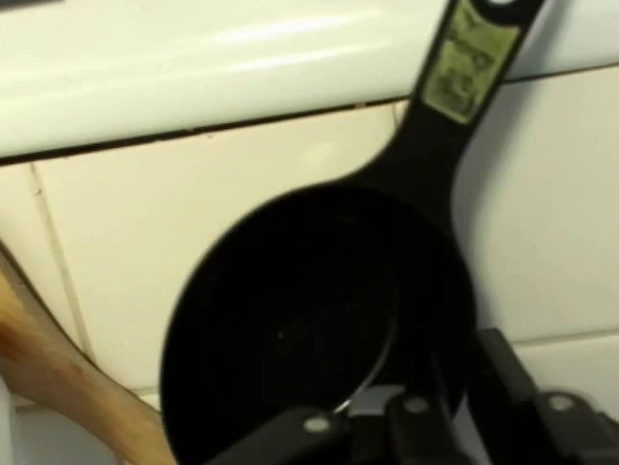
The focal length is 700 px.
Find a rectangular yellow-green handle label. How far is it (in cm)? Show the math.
Pixel: (477, 46)
Edge pixels: (439, 111), (487, 21)
Apparent size = sqrt((487 - 439)^2 + (111 - 21)^2) = 102 px
Actual size ≈ 2.5 cm
Depth = focal length * actual size / apparent size = 700 * 2.5 / 102 = 17.2 cm
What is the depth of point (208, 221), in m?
0.22
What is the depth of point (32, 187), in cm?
21.8
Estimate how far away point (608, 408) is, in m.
0.23
